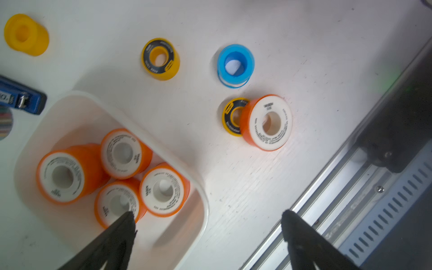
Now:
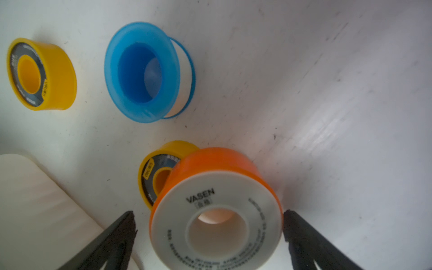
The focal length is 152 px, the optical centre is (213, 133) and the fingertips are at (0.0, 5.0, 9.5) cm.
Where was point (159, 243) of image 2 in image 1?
[251, 125]
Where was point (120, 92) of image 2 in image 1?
[224, 70]
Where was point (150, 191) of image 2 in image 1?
[228, 120]
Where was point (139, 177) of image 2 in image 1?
[223, 112]
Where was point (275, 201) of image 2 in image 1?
[290, 112]
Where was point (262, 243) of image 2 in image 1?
[286, 131]
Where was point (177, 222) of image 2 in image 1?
[259, 115]
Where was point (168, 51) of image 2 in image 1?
[250, 58]
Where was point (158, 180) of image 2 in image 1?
[234, 113]
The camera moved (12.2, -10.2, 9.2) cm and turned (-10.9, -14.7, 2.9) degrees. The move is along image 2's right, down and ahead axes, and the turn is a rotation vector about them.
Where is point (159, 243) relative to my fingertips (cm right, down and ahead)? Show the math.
Match in image 1: (251, 125)
Lens distortion: small
Corrected for the turn = (251, 125) rotated by (10.9, 14.7, -2.9) degrees = (297, 89)
Disparity in y = 89 - 243 = -154 px
Pixels from centre = 89 - 133 = -44 px
Depth = (focal length * move down - pixels from centre * move ahead) / disparity = (152 * (-10.2) - (-44) * 9.2) / (-154) = (-1550.4 - (-404.8)) / (-154) = -1145.6 / (-154) = 7.4 cm
Right of the camera ≈ -2.6 cm
Down from the camera ≈ 5.1 cm
From the fingertips = (right, down, depth) - fingertips = (-2.6, 5.1, 7.4) - (0.0, 5.0, 9.5) = (-2.6, 0.1, -2.1) cm
Would the fingertips close on that exact spot? maybe
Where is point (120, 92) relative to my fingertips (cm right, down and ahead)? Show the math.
Match in image 1: (224, 70)
Lens distortion: small
Corrected for the turn = (224, 70) rotated by (10.9, 14.7, -2.9) degrees = (264, 26)
Disparity in x = 264 - 120 = 144 px
Pixels from centre = 264 - 213 = 51 px
Depth = (focal length * move right - pixels from centre * move ahead) / disparity = (152 * 12.2 - 51 * 9.2) / 144 = (1854.4 - 469.2) / 144 = 1385.2 / 144 = 9.6 cm
Right of the camera ≈ -5.9 cm
Down from the camera ≈ -2.4 cm
From the fingertips = (right, down, depth) - fingertips = (-5.9, -2.4, 9.6) - (0.0, 5.0, 9.5) = (-5.9, -7.4, 0.1) cm
Would the fingertips close on that exact spot? no
